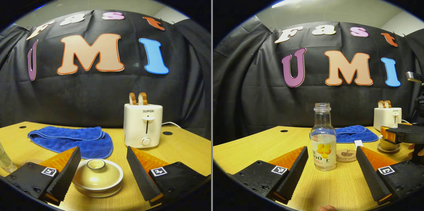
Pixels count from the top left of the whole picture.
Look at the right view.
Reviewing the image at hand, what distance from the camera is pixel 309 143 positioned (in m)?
0.409

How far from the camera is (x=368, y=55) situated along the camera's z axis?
566mm

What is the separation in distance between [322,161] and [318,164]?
0.023 meters

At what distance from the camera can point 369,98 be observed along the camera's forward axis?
602 mm

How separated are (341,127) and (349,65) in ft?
1.701

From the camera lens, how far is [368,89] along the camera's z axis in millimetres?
598

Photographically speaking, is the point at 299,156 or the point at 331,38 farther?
the point at 331,38

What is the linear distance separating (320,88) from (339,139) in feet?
1.307

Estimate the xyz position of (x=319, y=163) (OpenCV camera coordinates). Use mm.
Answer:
(-4, 163, 192)

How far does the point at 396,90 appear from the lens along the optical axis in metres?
0.564

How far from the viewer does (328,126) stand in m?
0.196

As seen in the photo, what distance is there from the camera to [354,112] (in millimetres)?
628

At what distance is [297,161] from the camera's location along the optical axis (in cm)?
9.7

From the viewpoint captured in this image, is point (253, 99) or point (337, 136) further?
point (253, 99)

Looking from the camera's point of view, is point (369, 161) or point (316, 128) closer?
point (369, 161)

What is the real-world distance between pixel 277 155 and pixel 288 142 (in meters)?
0.137

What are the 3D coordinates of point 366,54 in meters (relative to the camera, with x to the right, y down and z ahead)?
(0.364, -0.463, 0.566)

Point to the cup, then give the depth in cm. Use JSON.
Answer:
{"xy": [386, 145], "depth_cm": 22.8}
